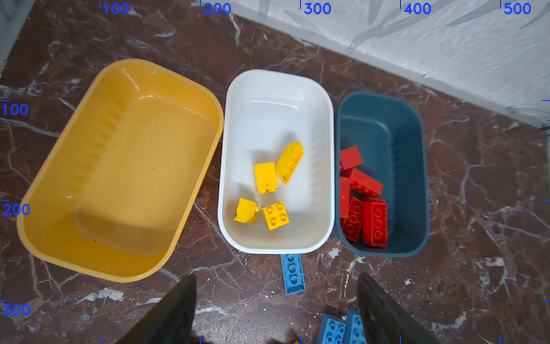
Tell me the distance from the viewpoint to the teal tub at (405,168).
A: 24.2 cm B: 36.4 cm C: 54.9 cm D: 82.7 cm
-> B
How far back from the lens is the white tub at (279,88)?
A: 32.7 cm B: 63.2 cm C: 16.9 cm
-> A
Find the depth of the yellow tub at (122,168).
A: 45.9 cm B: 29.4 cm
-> B
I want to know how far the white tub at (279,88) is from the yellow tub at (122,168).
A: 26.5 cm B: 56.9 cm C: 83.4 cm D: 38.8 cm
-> A
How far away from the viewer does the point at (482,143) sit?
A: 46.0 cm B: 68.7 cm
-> A
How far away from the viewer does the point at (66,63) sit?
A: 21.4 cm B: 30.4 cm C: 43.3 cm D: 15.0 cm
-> B
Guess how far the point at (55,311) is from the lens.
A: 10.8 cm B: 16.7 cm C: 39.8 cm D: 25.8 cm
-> D
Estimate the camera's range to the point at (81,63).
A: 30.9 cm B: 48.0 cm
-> A
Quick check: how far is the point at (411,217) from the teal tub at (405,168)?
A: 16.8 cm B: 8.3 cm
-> B
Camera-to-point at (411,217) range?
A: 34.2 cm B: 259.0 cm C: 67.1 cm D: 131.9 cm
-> A
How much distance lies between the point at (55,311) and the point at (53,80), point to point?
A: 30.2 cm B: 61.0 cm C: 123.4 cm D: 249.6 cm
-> A
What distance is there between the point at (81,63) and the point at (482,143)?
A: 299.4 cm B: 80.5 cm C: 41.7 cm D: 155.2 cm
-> B
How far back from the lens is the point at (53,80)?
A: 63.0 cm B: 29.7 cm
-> B
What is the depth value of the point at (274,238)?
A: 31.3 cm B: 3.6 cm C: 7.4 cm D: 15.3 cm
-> A
